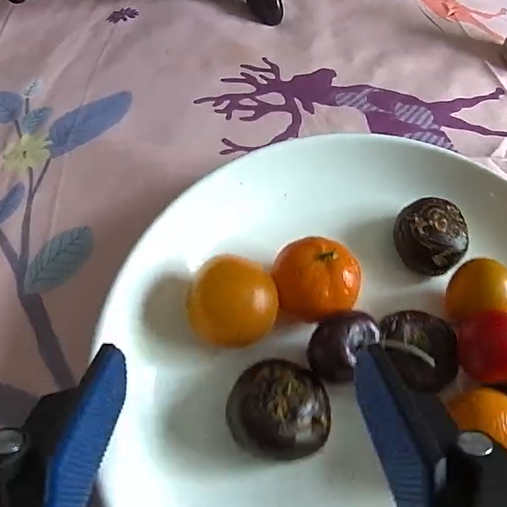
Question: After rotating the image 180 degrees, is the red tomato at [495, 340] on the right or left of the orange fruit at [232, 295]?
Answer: left

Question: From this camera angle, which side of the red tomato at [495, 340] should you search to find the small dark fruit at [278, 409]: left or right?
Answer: left

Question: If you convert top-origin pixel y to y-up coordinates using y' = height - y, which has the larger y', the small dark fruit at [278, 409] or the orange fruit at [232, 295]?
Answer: the orange fruit

